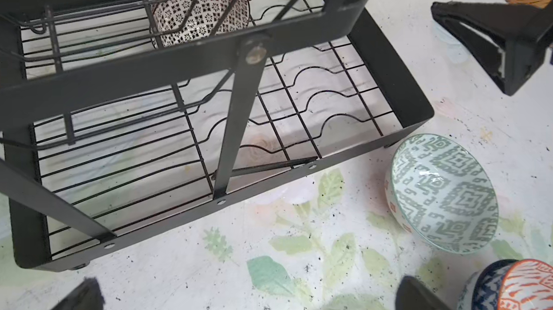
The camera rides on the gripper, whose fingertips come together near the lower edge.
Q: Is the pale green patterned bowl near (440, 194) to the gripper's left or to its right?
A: right
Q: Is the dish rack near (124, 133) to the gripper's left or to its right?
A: left
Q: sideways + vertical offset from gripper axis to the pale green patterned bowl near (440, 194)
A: right: 232 mm, down: 141 mm
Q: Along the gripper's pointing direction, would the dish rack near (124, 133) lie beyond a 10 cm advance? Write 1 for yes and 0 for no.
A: 1
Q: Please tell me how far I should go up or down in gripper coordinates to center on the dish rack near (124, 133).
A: down: 69 mm
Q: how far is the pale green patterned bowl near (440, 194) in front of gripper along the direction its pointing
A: 222 mm
